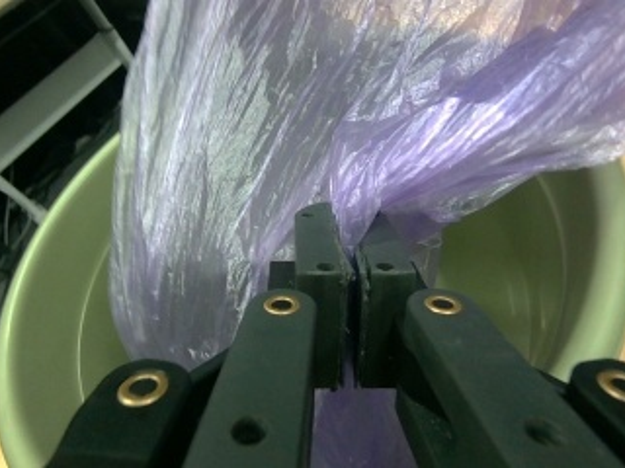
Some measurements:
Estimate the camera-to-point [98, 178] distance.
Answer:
201 millimeters
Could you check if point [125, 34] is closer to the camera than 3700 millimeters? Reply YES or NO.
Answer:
YES
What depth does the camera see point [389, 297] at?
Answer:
82 millimeters
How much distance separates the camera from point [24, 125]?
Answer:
1644 millimeters
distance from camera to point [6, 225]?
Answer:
1722 millimeters
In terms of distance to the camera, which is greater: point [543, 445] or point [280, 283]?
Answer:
Point [280, 283]
